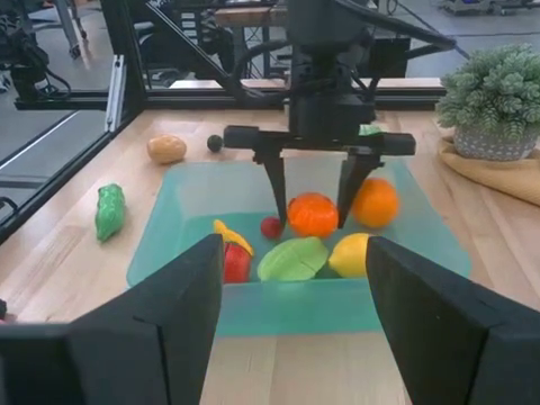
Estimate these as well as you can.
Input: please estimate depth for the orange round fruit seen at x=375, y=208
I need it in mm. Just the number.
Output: 369
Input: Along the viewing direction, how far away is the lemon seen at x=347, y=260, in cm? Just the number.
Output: 32
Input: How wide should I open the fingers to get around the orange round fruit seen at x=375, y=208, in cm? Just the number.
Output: 5
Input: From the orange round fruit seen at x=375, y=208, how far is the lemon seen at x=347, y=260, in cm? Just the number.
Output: 8
